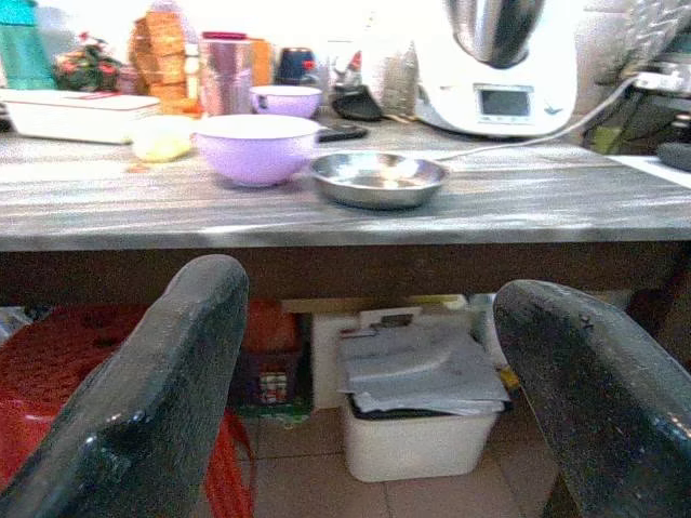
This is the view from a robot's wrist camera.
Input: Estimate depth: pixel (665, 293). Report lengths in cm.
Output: Roughly 53.4 cm.
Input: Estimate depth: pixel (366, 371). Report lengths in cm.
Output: I'd say 89.0 cm.
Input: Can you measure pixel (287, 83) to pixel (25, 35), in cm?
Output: About 46.2 cm, straight-line.
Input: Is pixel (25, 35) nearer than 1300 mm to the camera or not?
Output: Yes.
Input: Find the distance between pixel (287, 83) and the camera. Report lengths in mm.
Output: About 936 mm.
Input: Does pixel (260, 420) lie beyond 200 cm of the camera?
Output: No.
